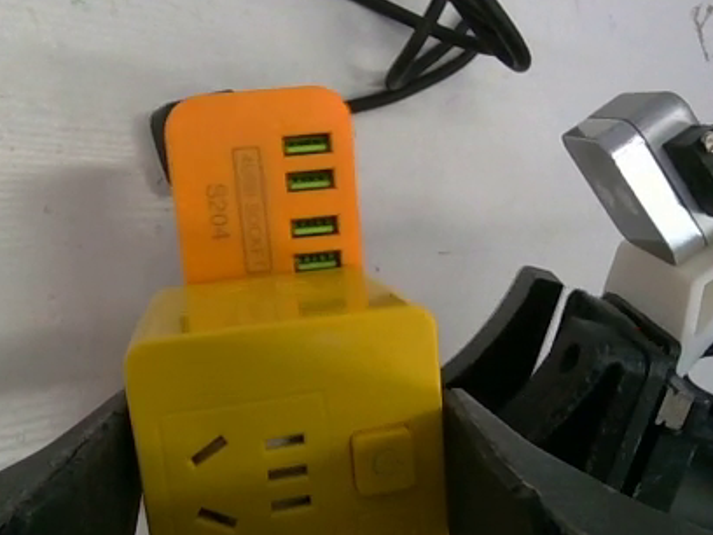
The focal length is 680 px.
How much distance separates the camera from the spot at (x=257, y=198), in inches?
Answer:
Around 6.6 in
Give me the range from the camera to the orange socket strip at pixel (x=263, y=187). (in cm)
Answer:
Around 16.7 cm
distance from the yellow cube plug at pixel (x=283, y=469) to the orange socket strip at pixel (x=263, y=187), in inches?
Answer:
Around 2.8 in
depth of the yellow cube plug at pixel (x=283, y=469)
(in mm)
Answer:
Around 124 mm
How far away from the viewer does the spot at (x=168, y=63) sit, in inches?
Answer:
Around 10.6 in
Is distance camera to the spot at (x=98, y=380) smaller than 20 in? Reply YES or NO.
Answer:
YES
